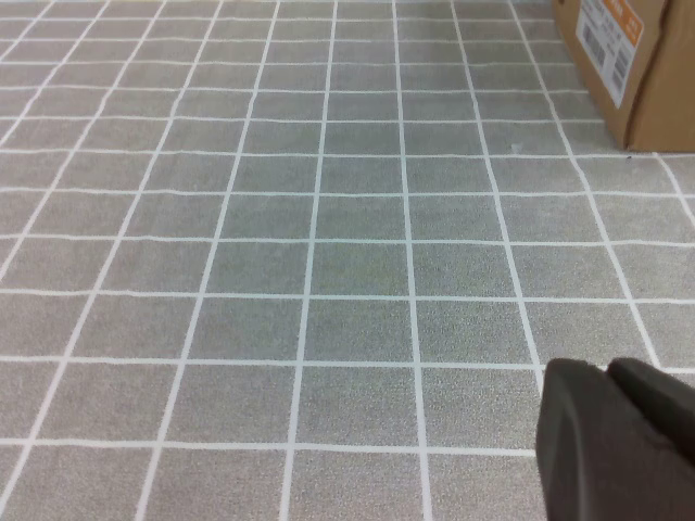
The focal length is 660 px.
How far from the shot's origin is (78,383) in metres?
0.25

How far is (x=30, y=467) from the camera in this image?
0.22m

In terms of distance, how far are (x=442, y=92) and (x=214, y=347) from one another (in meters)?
0.22

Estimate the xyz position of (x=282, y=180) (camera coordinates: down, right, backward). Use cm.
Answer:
(-4.8, -3.1, -33.7)

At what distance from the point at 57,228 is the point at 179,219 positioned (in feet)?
0.18

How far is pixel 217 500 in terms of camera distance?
21.4cm

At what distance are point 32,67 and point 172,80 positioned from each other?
9.4 cm

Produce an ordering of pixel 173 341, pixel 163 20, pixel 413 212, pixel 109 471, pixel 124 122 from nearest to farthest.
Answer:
pixel 109 471, pixel 173 341, pixel 413 212, pixel 124 122, pixel 163 20

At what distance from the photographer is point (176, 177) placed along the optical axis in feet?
1.11

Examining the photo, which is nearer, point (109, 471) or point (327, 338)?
point (109, 471)

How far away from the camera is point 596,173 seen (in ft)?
1.10

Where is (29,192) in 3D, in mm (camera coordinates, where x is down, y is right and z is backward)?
(-41, -156, -330)

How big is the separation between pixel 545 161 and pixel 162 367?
21.8cm

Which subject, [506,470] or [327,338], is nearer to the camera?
[506,470]

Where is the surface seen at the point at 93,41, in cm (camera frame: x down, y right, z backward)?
(-15.7, -16.8, -44.7)

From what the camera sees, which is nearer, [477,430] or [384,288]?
[477,430]

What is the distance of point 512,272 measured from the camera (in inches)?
11.36

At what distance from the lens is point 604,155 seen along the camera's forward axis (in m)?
0.34

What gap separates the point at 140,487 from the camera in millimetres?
218

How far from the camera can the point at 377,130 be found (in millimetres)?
367

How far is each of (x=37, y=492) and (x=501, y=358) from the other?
0.557 feet

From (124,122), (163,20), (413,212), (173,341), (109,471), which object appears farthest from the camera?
(163,20)

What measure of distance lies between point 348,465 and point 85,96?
0.29m
